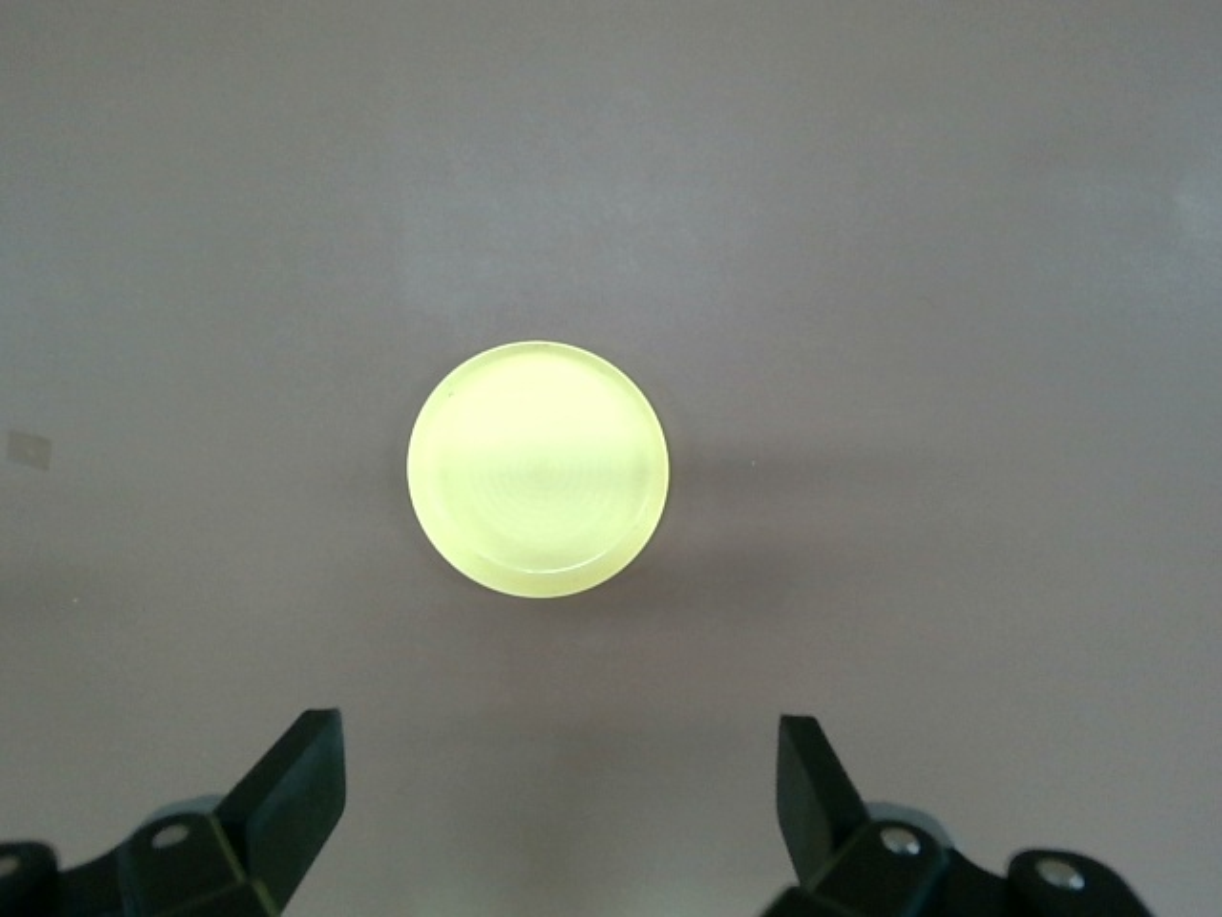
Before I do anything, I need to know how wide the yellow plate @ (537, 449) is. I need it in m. about 0.187 m
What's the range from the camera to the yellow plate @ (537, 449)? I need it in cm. about 53.8 cm
